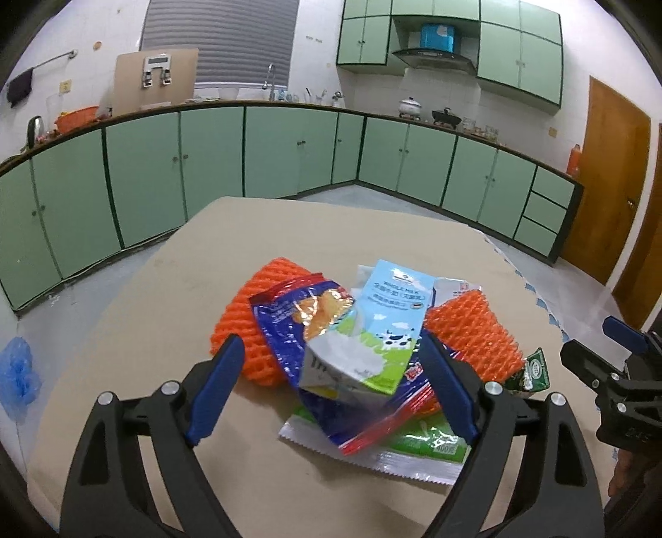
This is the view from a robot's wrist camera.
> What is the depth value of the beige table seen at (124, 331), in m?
0.185m.
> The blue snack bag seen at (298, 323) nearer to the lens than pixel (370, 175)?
Yep.
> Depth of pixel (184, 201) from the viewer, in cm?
127.6cm.
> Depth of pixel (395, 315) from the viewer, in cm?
15.2cm.
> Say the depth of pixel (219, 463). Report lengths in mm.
116mm.
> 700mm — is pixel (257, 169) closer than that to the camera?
Nope.
